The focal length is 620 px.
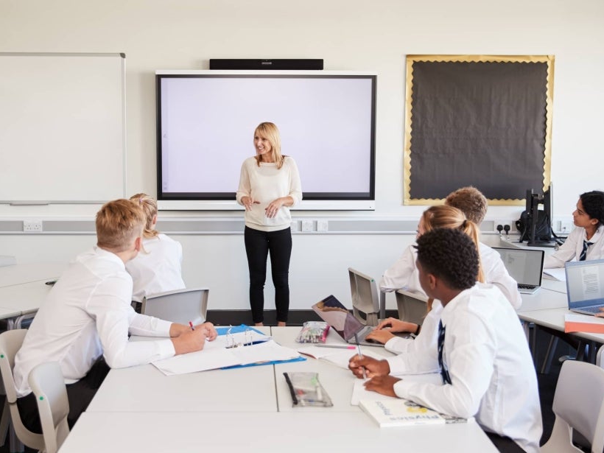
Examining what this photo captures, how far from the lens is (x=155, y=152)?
5.29m

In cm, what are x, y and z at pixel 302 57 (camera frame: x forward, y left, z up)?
(533, 0, 146)

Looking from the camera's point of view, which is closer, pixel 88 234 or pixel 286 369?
pixel 286 369

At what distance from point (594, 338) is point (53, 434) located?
6.89 ft

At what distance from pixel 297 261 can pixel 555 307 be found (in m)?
2.69

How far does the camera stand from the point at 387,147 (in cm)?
548

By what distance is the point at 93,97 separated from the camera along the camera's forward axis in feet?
17.0

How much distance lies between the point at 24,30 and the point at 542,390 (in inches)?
189

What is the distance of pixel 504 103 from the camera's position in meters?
5.50

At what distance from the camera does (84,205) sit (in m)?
5.27

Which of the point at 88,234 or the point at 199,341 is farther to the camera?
the point at 88,234

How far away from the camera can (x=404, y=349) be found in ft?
7.21

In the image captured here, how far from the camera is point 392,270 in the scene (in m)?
3.29

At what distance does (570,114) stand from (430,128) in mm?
1260

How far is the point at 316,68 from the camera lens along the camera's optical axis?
5.30 m

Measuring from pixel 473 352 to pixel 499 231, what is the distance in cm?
411

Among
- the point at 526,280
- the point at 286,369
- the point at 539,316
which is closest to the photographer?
the point at 286,369

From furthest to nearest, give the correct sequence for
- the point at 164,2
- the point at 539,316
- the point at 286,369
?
the point at 164,2, the point at 539,316, the point at 286,369

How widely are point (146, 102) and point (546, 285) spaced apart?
349cm

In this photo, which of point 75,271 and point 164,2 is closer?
point 75,271

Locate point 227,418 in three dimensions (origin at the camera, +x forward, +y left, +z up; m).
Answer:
(1.64, 0.20, -0.52)

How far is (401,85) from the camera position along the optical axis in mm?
5416

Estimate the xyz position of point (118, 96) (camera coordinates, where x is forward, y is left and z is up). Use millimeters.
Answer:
(5189, 1569, 1112)
